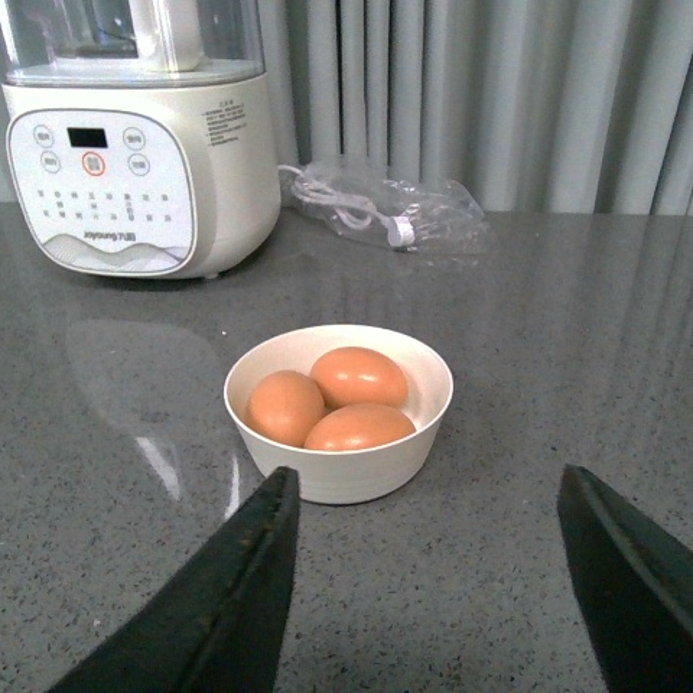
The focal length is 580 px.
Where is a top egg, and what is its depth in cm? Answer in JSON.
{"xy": [350, 374], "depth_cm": 32.2}
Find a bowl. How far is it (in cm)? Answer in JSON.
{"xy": [357, 475], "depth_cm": 26.6}
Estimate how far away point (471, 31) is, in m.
0.633
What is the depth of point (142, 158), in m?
0.435
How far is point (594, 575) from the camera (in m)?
0.087
